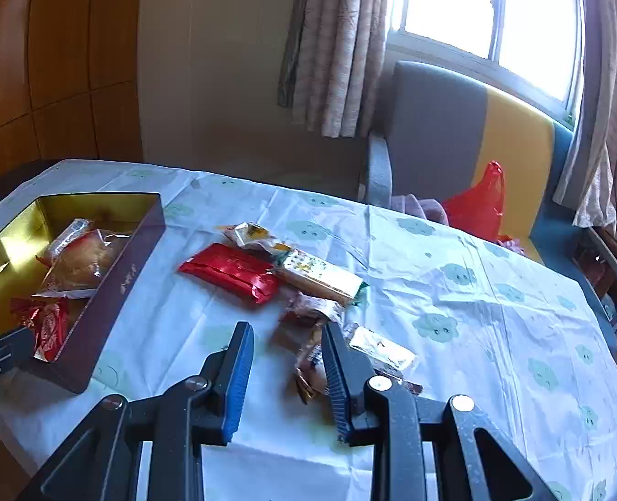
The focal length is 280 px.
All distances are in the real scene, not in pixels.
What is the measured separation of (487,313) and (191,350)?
36.8 centimetres

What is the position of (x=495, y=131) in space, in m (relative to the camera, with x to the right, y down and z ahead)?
(0.750, -0.469, 0.859)

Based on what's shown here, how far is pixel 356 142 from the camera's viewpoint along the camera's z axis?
1.299 m

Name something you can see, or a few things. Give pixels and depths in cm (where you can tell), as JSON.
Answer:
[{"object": "red foil packet", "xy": [229, 274], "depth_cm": 30.4}, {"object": "long cream wrapper", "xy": [321, 278], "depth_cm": 31.0}, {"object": "crumpled brown-and-clear snack packet", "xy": [316, 354]}, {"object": "gold-lined box", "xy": [119, 287], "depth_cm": 24.2}, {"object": "wrapped bun", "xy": [80, 262], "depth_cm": 23.3}, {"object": "small pale packet", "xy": [250, 232], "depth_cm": 34.6}]

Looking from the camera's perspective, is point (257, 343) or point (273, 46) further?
point (273, 46)

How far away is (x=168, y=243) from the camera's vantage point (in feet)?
1.137

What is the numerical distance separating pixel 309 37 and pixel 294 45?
0.660 feet

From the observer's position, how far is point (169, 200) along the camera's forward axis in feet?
1.420

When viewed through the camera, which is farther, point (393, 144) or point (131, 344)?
point (393, 144)

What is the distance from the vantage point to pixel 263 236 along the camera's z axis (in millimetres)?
344

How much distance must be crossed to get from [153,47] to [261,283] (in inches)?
68.34

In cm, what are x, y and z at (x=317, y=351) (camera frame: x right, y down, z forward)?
(0.9, 8.5, 22.7)

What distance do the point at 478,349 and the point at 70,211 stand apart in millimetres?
634

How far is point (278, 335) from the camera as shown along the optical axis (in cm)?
26.7

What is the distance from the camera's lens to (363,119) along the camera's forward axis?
3.543ft

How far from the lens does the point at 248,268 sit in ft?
1.041

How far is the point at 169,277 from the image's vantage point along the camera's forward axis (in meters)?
0.300

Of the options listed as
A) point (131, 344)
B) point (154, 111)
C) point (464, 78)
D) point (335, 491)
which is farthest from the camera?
point (154, 111)
